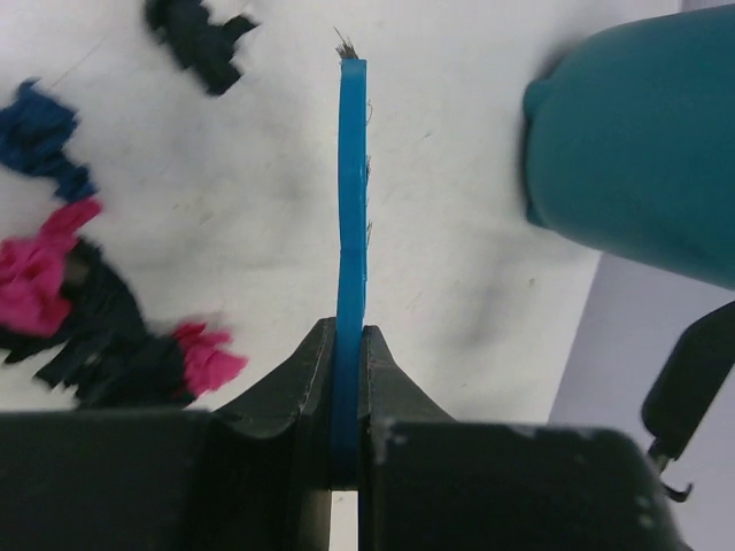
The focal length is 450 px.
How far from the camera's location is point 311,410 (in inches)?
3.15

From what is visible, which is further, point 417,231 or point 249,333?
point 417,231

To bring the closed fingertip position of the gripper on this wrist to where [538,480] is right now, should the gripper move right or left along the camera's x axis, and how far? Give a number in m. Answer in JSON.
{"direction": "right", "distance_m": 0.018}

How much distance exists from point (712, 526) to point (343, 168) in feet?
2.410

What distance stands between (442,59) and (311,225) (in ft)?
0.527

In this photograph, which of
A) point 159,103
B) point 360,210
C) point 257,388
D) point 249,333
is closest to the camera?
point 257,388

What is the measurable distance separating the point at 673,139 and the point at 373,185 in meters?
0.213

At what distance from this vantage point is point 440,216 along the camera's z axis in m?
0.380

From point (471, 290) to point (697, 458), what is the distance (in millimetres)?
433

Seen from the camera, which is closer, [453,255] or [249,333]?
[249,333]

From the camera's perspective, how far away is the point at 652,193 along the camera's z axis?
334mm

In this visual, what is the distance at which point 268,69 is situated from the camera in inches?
9.71

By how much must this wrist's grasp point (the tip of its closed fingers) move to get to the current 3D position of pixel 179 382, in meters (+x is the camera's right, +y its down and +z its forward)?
(-0.094, 0.038, 0.091)

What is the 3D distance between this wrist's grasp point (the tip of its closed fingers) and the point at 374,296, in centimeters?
20.6

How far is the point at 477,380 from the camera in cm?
50.2

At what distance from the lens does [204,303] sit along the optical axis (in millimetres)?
263

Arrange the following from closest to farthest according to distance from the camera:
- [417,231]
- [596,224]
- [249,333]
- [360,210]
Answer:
1. [360,210]
2. [249,333]
3. [417,231]
4. [596,224]

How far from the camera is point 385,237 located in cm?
34.5

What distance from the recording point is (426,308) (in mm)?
403

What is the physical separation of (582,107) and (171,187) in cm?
32.2

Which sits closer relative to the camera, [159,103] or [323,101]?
[159,103]

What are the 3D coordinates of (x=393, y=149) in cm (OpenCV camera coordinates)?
(2.0, -9.4, 32.4)

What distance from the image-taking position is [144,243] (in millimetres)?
231

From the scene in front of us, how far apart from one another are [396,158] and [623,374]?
0.534 meters

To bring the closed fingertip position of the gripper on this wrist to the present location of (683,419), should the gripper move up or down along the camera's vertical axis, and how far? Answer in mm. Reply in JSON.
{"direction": "down", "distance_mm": 60}

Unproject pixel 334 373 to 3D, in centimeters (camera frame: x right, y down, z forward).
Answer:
(-0.7, 2.1, 10.0)

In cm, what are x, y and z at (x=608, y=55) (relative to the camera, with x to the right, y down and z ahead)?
(19.7, -18.3, 36.3)
